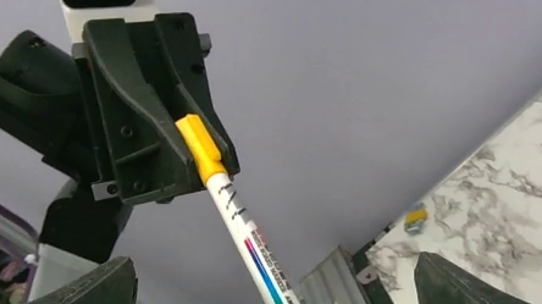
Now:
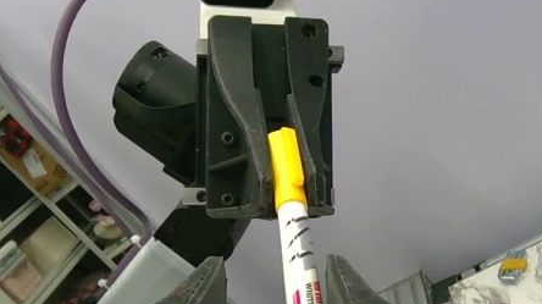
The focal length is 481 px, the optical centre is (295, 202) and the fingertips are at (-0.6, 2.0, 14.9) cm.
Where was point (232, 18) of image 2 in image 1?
[106, 22]
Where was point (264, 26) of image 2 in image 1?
[135, 24]
